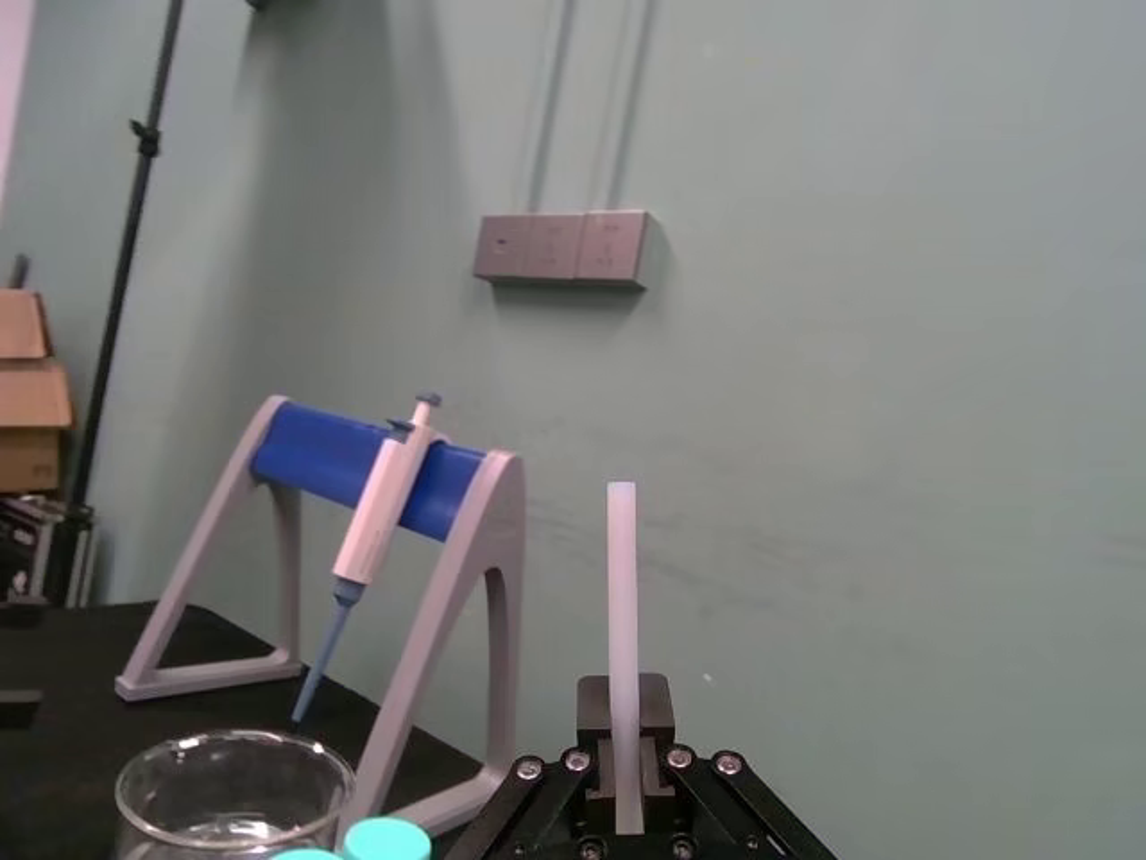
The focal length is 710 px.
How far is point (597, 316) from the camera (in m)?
0.897
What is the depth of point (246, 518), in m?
1.283
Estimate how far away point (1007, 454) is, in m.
0.639
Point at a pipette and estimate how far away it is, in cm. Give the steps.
Pixel: (400, 457)
Edges: (341, 548), (380, 565)
Apparent size = sqrt((380 - 341)^2 + (565 - 548)^2) = 43 px
True size: about 2.9 cm
Distance = focal length * true size / apparent size = 710 * 2.9 / 43 = 47.9 cm
